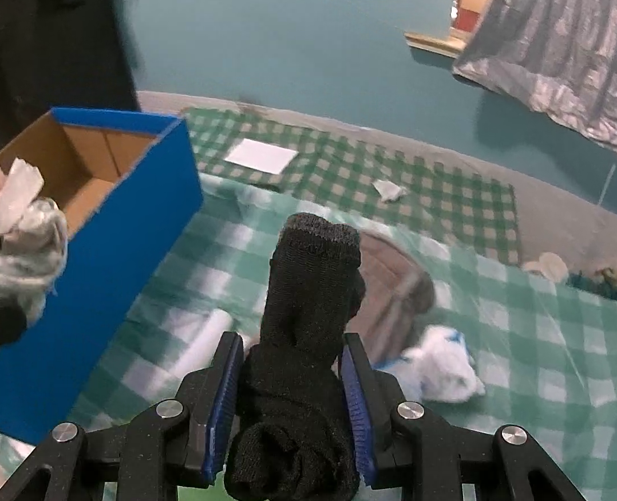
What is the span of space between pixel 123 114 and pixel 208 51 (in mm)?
852

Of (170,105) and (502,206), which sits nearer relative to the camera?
(502,206)

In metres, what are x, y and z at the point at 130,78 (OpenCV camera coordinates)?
(-0.690, -0.679, 1.141)

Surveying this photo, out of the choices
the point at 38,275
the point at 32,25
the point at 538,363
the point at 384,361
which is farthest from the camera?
the point at 32,25

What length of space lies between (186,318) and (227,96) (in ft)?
3.333

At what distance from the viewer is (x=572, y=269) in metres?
1.016

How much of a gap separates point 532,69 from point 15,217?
37.12 inches

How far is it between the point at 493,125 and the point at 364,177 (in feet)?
1.303

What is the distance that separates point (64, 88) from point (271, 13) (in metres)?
0.719

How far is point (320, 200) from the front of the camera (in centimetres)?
86.4

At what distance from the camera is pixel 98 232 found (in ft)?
0.743

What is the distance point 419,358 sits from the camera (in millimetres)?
226

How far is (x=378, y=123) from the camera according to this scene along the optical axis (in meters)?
0.983

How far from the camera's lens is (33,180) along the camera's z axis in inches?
4.05

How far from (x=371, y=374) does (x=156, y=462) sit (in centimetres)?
6.1

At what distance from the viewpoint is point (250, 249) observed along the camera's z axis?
0.343m

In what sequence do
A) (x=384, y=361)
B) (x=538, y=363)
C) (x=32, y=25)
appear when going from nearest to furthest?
(x=384, y=361) < (x=538, y=363) < (x=32, y=25)

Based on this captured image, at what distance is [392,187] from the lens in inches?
35.49

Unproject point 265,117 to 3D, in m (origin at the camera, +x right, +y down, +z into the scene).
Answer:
(-0.138, -0.435, 1.095)

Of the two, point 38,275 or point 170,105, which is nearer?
point 38,275

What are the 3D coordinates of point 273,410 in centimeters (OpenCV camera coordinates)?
(-0.9, 4.4, 9.0)

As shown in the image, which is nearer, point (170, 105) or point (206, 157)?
point (206, 157)

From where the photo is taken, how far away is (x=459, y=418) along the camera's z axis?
24.1cm
